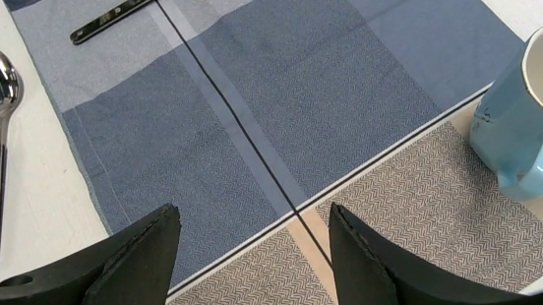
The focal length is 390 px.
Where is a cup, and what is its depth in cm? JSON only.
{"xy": [528, 120], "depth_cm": 23.8}
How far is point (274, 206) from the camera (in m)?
0.328
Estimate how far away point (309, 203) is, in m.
0.327
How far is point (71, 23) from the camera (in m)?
0.410
